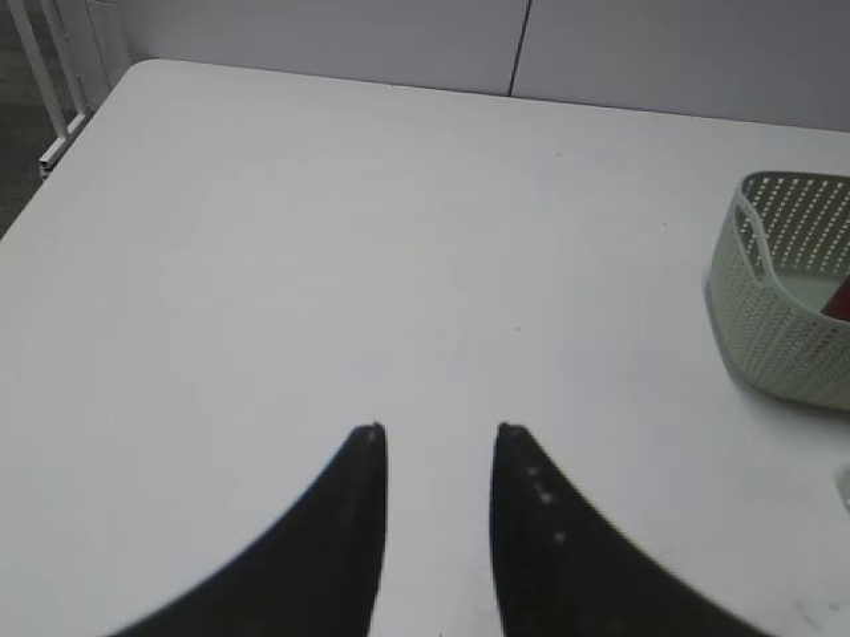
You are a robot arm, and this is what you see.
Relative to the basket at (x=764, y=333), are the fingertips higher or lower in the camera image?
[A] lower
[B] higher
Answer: A
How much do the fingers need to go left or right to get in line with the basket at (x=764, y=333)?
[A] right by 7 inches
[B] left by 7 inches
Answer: A
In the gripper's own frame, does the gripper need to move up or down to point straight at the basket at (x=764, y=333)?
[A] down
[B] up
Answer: A
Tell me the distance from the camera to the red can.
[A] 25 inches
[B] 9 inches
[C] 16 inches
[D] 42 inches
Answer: C
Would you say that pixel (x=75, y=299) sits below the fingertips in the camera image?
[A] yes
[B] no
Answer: B
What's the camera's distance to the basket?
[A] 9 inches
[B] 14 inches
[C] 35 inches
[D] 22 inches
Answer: B
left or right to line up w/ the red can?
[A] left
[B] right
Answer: B
